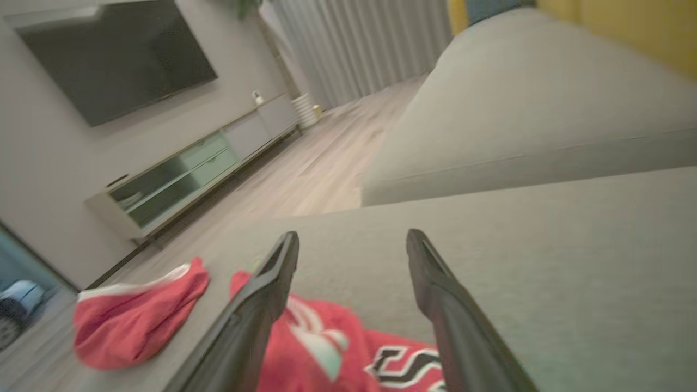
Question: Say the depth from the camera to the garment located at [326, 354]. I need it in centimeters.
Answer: 12.9 centimeters, roughly.

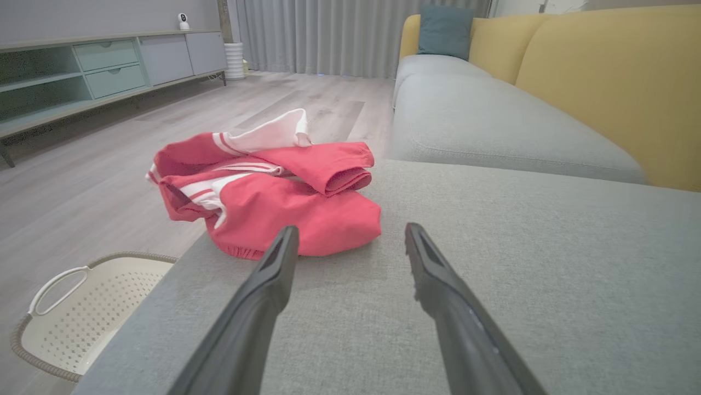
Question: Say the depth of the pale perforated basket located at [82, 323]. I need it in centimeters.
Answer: 51.0 centimeters, roughly.

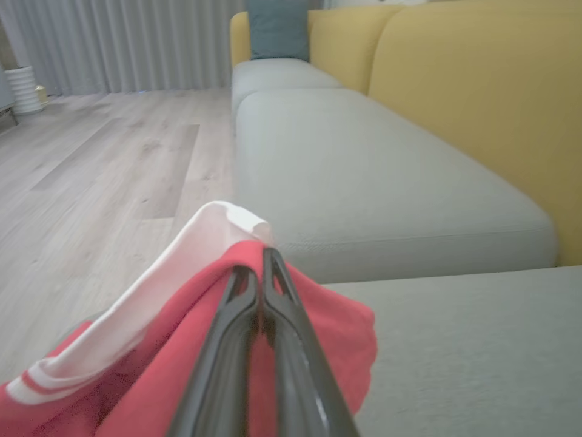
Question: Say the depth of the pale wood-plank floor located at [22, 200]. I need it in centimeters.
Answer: 116.0 centimeters, roughly.

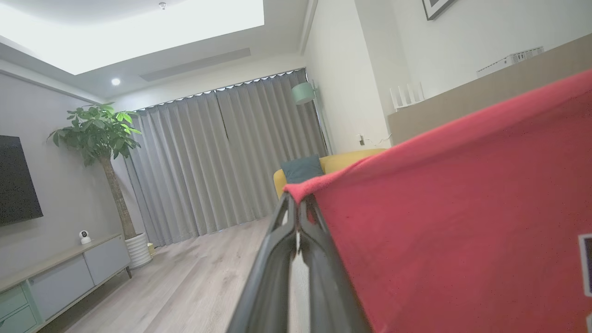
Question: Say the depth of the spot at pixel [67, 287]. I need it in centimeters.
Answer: 162.8 centimeters, roughly.

